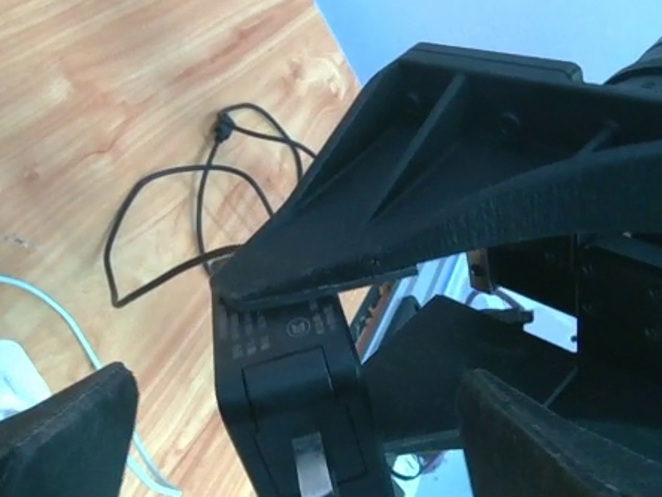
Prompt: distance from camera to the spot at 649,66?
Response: 19.2 cm

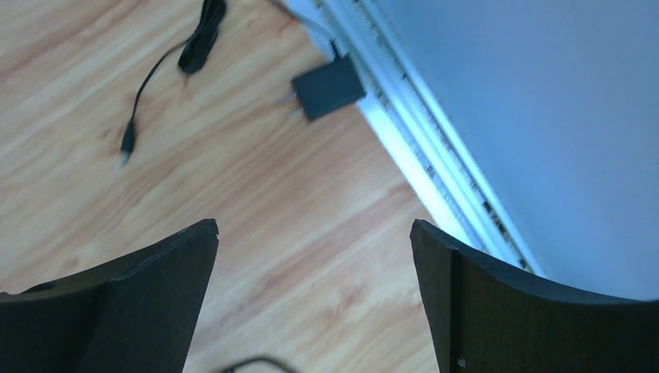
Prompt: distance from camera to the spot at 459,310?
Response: 9.7 cm

